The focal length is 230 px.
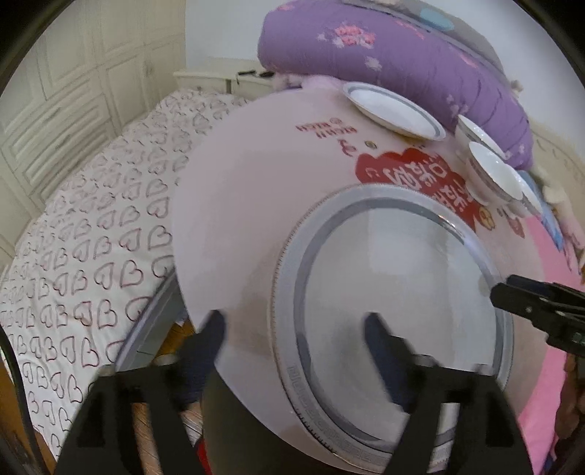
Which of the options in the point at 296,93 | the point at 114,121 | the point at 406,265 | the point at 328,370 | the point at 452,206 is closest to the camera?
the point at 328,370

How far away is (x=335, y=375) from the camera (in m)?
0.122

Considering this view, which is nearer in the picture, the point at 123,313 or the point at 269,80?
the point at 123,313

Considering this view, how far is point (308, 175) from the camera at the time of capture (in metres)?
0.229

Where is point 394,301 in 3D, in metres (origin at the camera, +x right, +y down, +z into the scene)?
(0.072, 0.032, 0.156)

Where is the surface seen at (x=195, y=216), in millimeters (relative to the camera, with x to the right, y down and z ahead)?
(-77, -30, 172)

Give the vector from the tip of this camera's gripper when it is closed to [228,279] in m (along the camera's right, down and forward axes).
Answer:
(-0.042, -0.019, 0.019)

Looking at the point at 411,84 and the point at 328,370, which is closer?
the point at 328,370

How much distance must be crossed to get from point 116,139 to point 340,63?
49.08 inches

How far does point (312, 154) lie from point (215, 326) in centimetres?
22.4

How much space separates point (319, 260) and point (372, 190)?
7.2 cm

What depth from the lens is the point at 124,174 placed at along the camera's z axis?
32.44 inches

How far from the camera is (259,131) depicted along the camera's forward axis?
0.265m

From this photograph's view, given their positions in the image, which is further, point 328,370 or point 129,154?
point 129,154

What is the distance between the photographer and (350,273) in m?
0.156

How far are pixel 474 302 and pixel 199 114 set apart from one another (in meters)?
1.407

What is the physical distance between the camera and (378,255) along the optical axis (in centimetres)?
16.7

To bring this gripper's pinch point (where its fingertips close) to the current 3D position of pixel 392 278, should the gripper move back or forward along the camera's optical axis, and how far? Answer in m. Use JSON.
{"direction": "forward", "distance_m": 0.033}

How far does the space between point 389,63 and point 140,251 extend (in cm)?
97.9

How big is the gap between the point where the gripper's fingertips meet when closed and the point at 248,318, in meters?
0.029

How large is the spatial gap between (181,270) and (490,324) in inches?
9.96

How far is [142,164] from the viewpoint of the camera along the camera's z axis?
860 mm

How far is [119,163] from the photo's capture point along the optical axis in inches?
33.91

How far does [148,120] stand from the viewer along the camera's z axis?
1053 mm

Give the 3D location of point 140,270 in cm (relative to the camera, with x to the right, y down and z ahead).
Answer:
(-47.4, 4.5, 62.4)

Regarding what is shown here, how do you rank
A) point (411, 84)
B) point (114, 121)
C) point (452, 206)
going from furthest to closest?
1. point (114, 121)
2. point (411, 84)
3. point (452, 206)

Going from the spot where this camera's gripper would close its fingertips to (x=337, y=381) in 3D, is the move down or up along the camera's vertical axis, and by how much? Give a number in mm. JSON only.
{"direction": "down", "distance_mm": 37}
